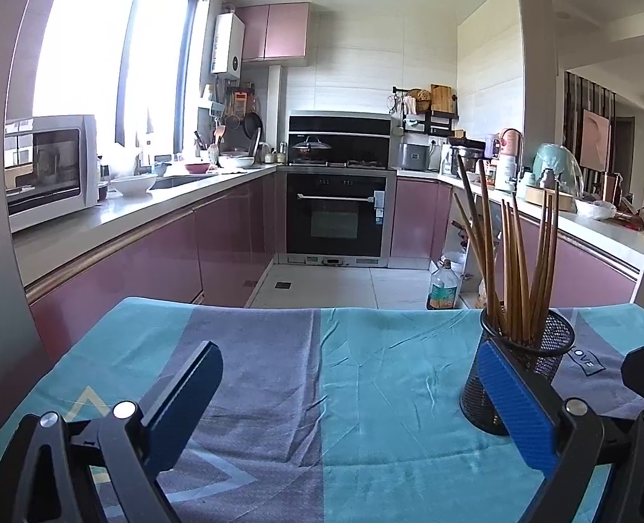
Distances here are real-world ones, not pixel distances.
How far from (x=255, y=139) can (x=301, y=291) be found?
1.293 metres

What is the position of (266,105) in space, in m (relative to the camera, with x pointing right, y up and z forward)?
(-0.530, 1.413, 2.604)

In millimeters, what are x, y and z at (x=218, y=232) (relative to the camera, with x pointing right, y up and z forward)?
(-441, 123, 1292)

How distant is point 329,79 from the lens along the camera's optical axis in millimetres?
2547

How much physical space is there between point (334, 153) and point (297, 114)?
0.500 metres

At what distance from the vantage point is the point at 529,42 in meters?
1.251

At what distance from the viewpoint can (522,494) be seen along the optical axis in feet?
0.501

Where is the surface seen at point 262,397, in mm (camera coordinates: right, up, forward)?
(-58, -128, 275)

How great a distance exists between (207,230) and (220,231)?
0.504ft

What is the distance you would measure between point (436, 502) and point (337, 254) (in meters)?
2.385

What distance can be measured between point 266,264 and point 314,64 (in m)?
1.862

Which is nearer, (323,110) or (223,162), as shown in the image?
(223,162)

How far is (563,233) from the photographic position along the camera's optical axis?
0.814 m

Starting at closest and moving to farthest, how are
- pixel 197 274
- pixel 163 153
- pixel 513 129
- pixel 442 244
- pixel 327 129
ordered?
pixel 197 274 < pixel 513 129 < pixel 163 153 < pixel 442 244 < pixel 327 129

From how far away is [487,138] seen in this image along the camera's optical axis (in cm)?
177.2

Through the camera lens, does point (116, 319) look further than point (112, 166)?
No

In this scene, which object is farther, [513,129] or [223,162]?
[223,162]

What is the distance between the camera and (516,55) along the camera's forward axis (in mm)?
1368

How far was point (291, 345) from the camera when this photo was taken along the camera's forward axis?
13.85 inches

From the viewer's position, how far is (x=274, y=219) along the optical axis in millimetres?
2437

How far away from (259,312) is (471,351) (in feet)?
0.888

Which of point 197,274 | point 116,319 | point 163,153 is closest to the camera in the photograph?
point 116,319

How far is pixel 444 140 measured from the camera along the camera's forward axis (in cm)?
263.1
